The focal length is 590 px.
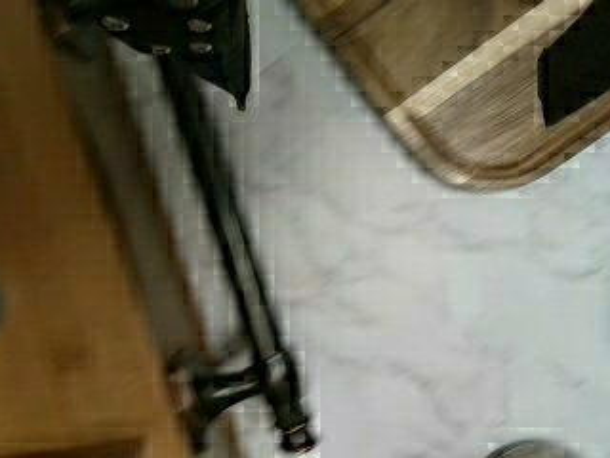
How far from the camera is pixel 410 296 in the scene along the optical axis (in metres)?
0.395

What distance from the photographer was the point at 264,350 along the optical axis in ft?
1.021

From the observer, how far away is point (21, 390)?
270 millimetres

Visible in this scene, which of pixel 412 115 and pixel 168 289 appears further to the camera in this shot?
pixel 412 115

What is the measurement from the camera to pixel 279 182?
15.37 inches

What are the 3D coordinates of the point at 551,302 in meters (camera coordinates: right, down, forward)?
(0.161, 0.048, 0.396)

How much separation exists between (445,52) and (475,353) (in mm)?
196

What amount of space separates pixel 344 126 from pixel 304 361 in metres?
0.159

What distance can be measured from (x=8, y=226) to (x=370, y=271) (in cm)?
22.4

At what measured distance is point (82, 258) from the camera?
266 millimetres

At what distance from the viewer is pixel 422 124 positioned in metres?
0.375

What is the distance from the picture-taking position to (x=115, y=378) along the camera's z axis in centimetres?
27.0

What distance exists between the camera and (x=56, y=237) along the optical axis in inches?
10.43

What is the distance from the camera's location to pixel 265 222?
0.392 m

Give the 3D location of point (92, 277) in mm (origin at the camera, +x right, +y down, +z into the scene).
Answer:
(-98, 22, 266)

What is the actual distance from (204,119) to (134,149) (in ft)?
0.266

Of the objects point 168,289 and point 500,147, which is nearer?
point 168,289

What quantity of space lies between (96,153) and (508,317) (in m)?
0.278

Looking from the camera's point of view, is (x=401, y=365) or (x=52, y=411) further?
(x=401, y=365)

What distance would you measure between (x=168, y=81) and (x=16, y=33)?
7.5 cm

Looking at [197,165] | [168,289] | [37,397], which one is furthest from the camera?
[168,289]

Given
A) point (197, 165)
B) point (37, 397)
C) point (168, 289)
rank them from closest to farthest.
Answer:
point (37, 397), point (197, 165), point (168, 289)

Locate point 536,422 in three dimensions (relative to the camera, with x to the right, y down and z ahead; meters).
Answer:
(0.152, 0.128, 0.399)
